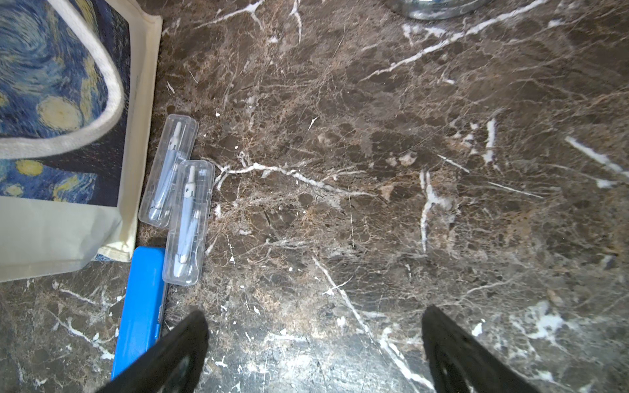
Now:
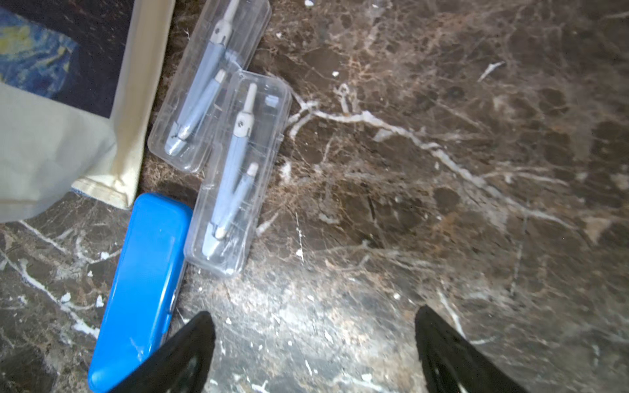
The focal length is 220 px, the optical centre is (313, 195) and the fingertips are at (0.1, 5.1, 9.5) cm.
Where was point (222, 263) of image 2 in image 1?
[186, 278]
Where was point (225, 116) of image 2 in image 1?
[178, 188]
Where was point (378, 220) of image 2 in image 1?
[272, 224]
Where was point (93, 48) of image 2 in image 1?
[105, 174]
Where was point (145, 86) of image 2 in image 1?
[136, 184]
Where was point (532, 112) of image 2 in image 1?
[338, 138]
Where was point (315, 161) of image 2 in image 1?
[233, 199]
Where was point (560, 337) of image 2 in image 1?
[386, 265]
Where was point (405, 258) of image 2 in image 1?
[290, 243]
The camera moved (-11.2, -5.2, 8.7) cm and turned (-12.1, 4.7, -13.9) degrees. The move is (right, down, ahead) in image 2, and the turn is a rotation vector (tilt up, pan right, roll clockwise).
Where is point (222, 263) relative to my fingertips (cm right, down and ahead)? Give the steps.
Match in image 1: (186, 278)
Lens distortion: small
Corrected for the turn = (186, 278) rotated by (12.1, -4.7, 13.9) degrees = (156, 197)
Shift in x = 156 − 222 = -66 px
Pixels from centre = 156 − 313 = -157 px
Depth = (focal length × move right − pixels from centre × move ahead) / shift = (220 × (-11.2) − (-157) × 8.7) / (-66) = (-2464 − (-1365.9)) / (-66) = -1098.1 / (-66) = 16.6 cm
Right of the camera ≈ -6.8 cm
Down from the camera ≈ 4.8 cm
From the fingertips = (right, down, depth) − fingertips = (-6.8, 4.8, 16.6) − (0.1, 5.1, 9.5) = (-6.9, -0.3, 7.1) cm
Would closing now pinch that exact spot? no
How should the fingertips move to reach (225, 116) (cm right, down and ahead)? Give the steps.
Match in image 1: (178, 188)
Lens distortion: small
Corrected for the turn = (178, 188) rotated by (12.1, -4.7, 13.9) degrees = (157, 100)
Shift in x = 157 − 225 = -68 px
Pixels from centre = 157 − 313 = -156 px
Depth = (focal length × move right − pixels from centre × move ahead) / shift = (220 × (-11.2) − (-156) × 8.7) / (-68) = (-2464 − (-1357.2)) / (-68) = -1106.8 / (-68) = 16.3 cm
Right of the camera ≈ -6.4 cm
Down from the camera ≈ -5.4 cm
From the fingertips = (right, down, depth) − fingertips = (-6.4, -5.4, 16.3) − (0.1, 5.1, 9.5) = (-6.5, -10.5, 6.8) cm
Would closing now pinch that exact spot? no
